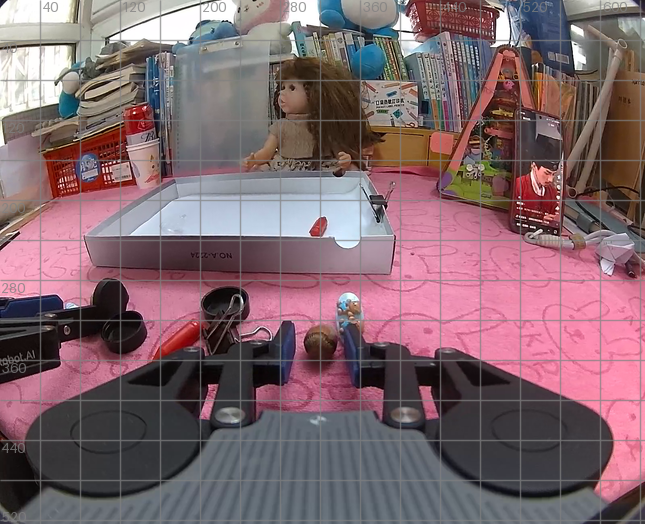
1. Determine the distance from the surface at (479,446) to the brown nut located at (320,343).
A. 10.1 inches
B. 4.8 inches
B
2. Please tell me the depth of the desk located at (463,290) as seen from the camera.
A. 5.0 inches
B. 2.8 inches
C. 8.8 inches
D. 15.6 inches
C
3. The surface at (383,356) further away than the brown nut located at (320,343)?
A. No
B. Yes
A
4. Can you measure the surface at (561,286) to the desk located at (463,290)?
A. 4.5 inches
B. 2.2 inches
A
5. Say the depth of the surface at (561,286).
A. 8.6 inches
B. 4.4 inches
A
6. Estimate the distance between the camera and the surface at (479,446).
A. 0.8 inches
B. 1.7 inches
B
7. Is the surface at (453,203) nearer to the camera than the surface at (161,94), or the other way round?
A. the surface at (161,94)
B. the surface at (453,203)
B
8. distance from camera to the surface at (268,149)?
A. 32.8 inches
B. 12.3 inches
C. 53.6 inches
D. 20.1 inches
D
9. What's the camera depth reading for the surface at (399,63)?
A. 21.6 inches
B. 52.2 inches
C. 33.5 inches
A
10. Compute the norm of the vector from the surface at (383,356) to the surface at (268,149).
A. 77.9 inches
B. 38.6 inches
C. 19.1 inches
C
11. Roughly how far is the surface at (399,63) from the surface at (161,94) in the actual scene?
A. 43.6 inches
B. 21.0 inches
B
